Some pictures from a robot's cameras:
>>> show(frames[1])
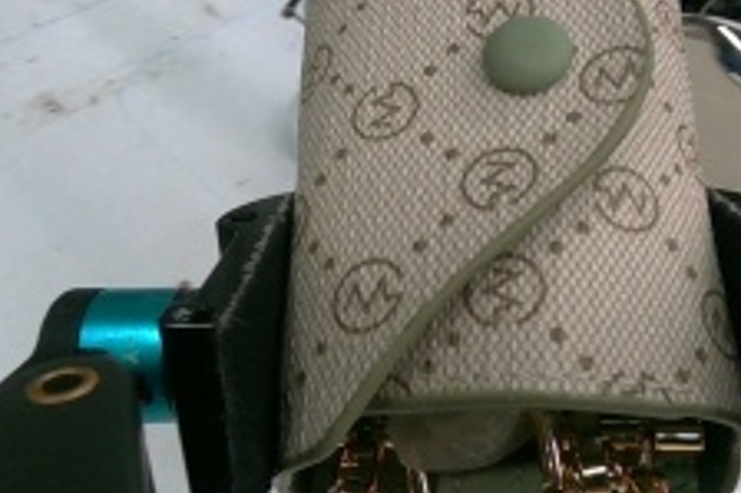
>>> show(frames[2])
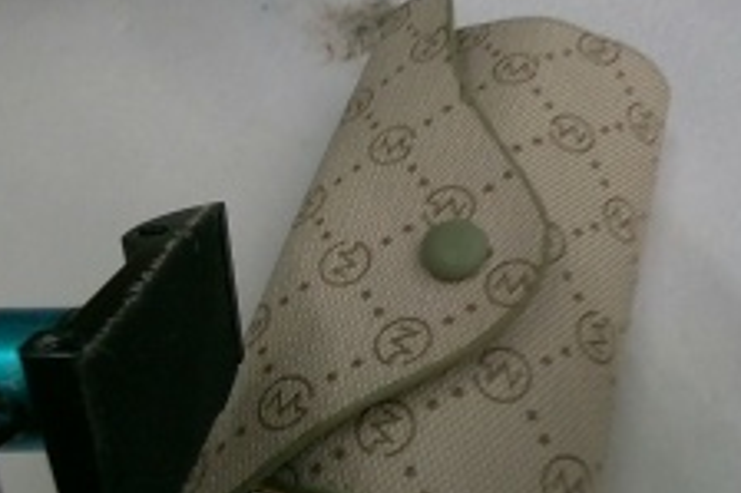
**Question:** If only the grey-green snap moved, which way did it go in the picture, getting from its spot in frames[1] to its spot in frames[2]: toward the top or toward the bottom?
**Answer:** toward the bottom

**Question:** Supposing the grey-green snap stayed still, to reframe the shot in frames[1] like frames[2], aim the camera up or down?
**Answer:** up

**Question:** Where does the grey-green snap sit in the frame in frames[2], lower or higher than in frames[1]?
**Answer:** lower

